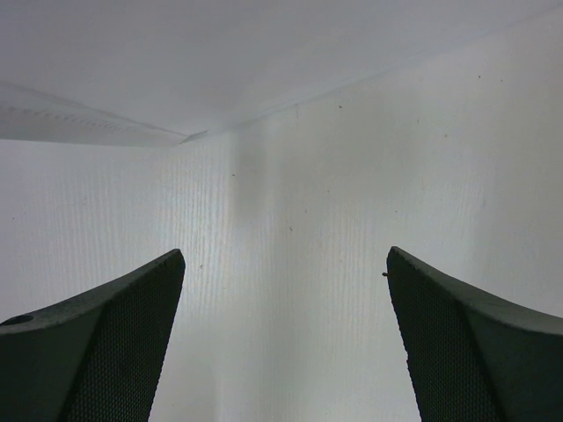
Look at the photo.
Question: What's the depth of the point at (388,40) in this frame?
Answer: Maybe 11.1 inches.

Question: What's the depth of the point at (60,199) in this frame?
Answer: Maybe 11.0 inches.

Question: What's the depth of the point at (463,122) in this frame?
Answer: Maybe 11.8 inches.

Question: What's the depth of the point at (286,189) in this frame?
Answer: Maybe 11.6 inches.

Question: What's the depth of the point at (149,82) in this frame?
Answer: Maybe 10.7 inches.

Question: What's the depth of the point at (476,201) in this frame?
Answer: Maybe 12.3 inches.

